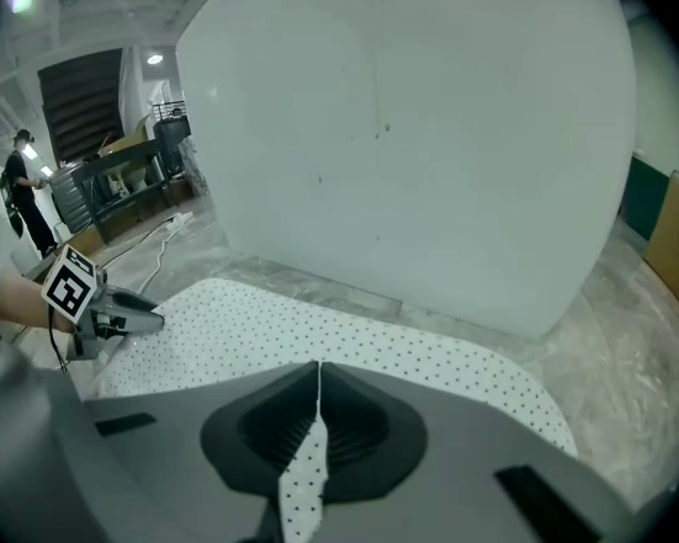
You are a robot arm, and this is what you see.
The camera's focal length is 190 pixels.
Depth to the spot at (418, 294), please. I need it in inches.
Around 10.1 inches.

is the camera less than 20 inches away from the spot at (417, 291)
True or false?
true

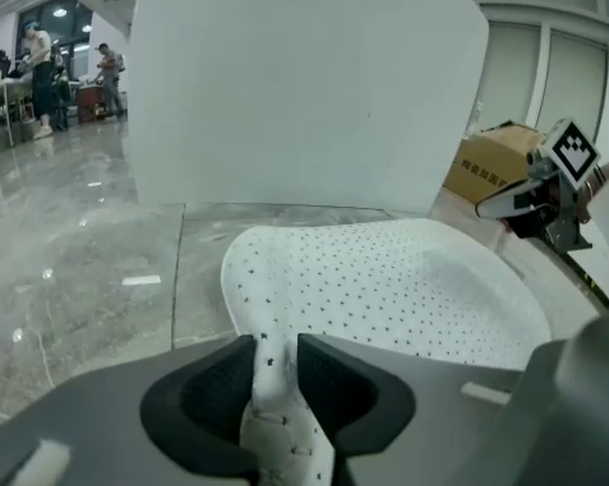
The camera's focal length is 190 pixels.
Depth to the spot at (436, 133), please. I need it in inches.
Around 14.0 inches.

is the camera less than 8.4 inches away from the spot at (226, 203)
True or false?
false

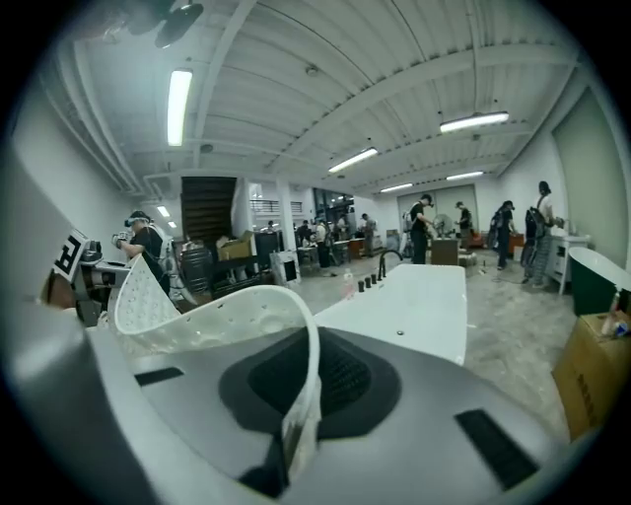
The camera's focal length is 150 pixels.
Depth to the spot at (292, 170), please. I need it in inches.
Around 140.5 inches.

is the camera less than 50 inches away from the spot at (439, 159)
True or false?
false

